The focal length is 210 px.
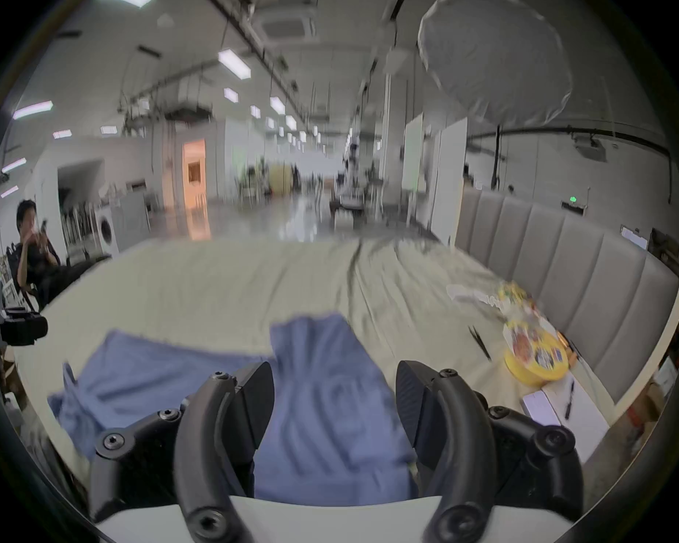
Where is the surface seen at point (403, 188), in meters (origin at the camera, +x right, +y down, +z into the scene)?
(1.324, -1.722, 3.975)

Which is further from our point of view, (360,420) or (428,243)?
(428,243)

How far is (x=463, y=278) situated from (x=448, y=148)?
2799mm

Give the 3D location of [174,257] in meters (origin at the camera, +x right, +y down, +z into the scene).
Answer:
(-0.742, -0.065, 0.738)

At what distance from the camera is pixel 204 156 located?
537.0 cm

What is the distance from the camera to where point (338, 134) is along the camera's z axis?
20.822 ft

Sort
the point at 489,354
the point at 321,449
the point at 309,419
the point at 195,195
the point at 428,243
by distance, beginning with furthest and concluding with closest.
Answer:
the point at 195,195
the point at 428,243
the point at 489,354
the point at 309,419
the point at 321,449

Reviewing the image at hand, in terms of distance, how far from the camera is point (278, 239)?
0.984m

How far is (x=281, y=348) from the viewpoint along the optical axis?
1.230 feet

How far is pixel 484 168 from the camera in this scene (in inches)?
262.98

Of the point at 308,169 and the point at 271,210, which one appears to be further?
the point at 308,169

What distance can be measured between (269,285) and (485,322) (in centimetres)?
61.9

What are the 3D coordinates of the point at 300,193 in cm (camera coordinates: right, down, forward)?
(-137.0, -279.6, 697.5)

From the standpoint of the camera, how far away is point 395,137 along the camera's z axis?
4898 millimetres

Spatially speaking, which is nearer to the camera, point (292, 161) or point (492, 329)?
point (492, 329)

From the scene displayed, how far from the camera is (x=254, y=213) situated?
4.537 meters

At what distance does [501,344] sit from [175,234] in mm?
4658

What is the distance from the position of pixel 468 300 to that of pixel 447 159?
2.878 meters

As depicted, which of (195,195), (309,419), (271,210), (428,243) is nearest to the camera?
(309,419)

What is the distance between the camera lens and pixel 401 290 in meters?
0.605

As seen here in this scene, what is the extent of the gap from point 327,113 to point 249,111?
9.282 ft

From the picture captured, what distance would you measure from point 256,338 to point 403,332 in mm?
321

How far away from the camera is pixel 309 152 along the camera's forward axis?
21.399 ft
